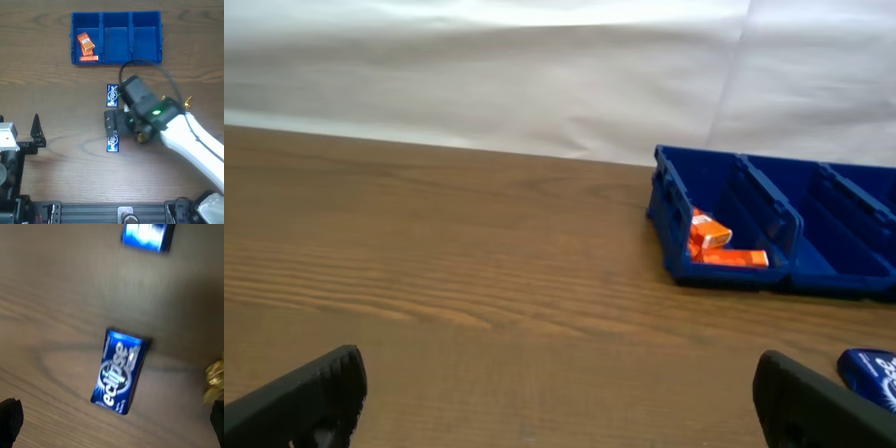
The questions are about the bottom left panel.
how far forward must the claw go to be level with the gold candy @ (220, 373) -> 6.5 centimetres
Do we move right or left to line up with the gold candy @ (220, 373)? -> right
